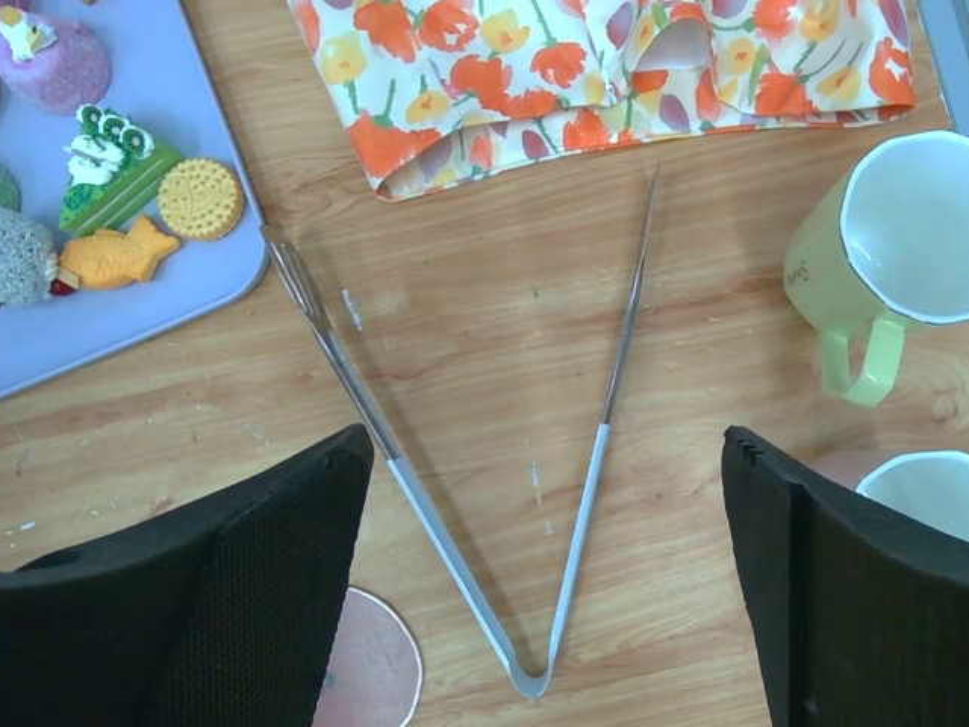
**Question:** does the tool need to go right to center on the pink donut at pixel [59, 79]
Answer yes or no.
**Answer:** no

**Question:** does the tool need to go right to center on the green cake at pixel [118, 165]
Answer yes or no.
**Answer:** no

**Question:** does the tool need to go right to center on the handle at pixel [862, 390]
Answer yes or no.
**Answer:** yes

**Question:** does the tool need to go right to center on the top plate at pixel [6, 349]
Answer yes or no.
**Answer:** no

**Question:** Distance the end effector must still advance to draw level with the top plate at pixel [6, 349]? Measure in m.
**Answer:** It's 0.166 m.

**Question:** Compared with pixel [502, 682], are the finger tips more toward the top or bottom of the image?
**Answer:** The finger tips are nearer the top of the image than pixel [502, 682].

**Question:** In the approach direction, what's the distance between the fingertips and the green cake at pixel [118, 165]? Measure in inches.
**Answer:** 8.8 in or so.

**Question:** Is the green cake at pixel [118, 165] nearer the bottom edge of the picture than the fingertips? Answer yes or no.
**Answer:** No.

